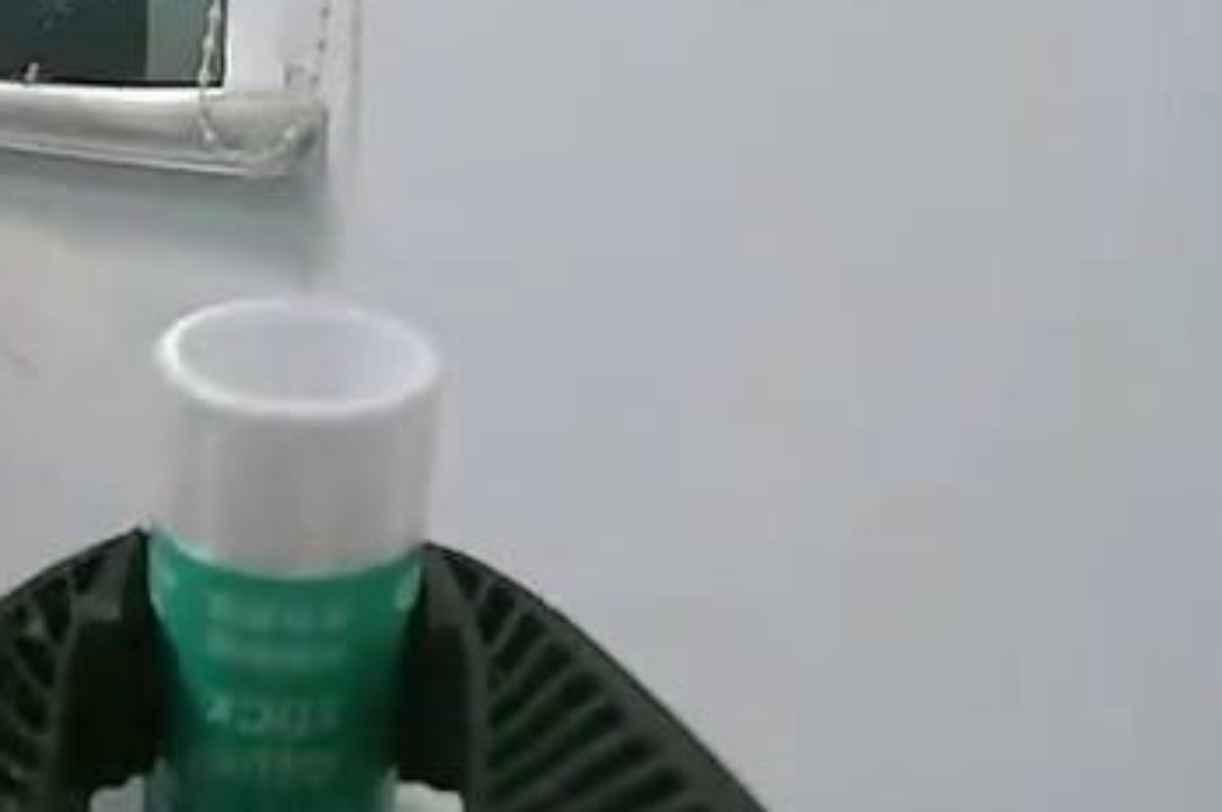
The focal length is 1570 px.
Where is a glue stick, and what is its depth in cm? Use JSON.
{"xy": [281, 684], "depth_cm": 11.6}
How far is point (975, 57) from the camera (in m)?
0.412
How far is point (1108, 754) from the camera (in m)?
0.398
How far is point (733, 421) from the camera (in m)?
0.465
